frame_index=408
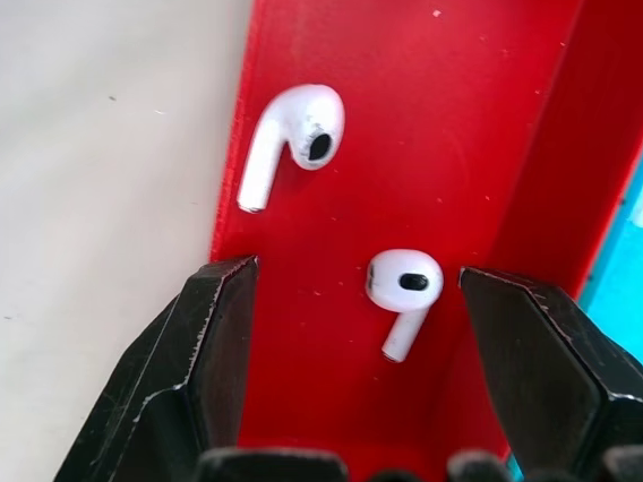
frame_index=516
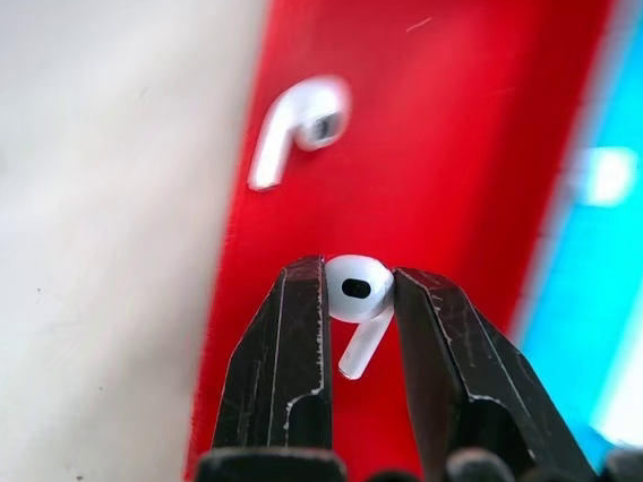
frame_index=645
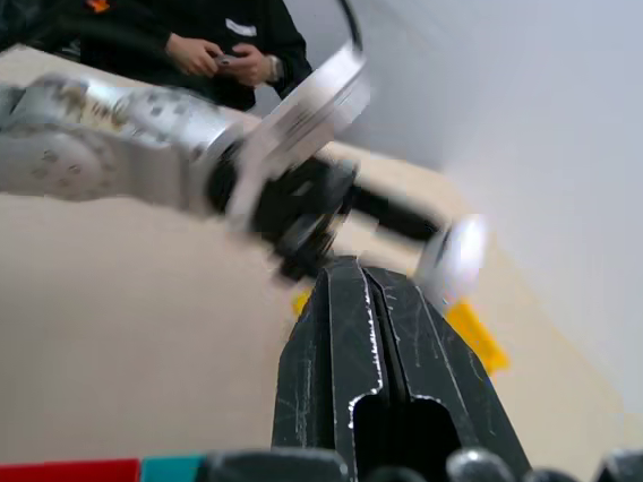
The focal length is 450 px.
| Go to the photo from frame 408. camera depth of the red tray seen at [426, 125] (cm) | 10 |
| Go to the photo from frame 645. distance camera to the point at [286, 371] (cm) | 6 |
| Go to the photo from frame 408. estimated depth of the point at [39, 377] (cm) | 11 |
